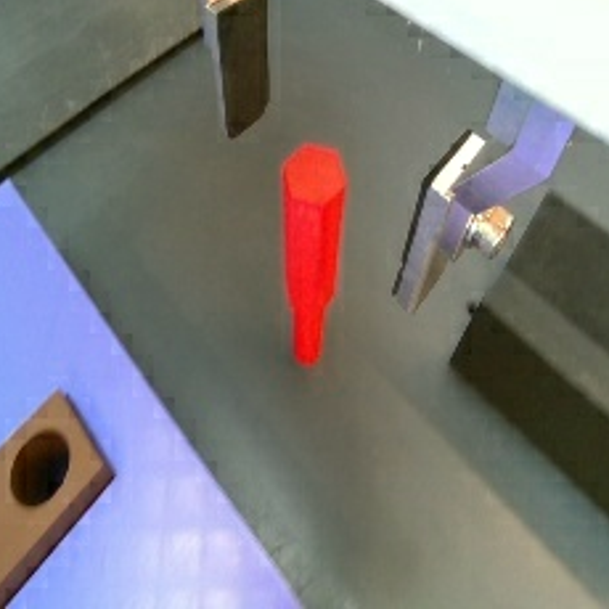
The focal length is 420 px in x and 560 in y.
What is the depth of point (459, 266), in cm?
24.7
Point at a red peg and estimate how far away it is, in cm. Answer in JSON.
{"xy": [313, 178], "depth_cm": 14.1}
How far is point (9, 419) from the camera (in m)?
0.152
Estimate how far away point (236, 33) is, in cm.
12.6
